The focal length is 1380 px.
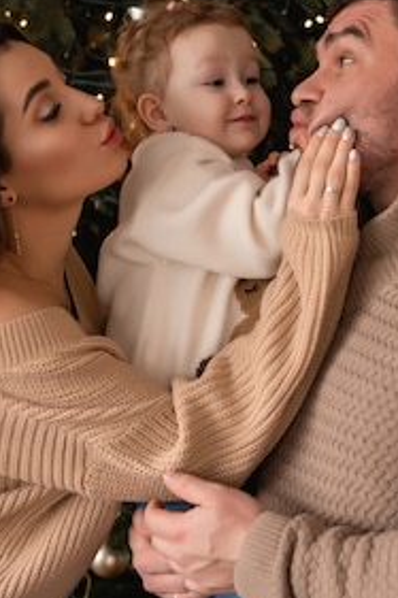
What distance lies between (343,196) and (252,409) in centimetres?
24

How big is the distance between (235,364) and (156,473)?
0.15m

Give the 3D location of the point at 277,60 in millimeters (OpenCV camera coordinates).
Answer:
(136, -412, 2407)

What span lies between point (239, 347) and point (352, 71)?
325 mm

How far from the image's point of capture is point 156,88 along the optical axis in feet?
6.44

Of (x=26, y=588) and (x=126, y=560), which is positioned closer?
(x=26, y=588)

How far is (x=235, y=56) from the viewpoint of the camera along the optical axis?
6.36 ft

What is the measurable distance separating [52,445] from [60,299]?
0.94 ft

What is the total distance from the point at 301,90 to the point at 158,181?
30cm

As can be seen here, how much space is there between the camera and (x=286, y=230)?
4.88ft

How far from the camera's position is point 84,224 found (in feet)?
7.63

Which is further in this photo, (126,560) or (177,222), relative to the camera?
(126,560)

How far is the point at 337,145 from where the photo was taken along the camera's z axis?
148cm

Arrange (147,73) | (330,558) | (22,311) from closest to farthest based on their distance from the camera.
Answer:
(330,558), (22,311), (147,73)

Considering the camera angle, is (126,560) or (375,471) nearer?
(375,471)

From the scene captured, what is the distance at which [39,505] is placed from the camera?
1585 millimetres

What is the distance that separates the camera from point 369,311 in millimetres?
1414

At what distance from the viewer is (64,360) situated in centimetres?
150

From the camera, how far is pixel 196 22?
1.96m

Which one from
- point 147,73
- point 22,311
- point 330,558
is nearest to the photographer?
point 330,558

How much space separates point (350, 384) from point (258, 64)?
828 millimetres

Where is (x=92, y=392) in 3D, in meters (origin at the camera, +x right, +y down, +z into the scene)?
(-0.12, 0.10, 1.50)

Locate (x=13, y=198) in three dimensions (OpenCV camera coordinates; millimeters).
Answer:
(-216, -116, 1616)
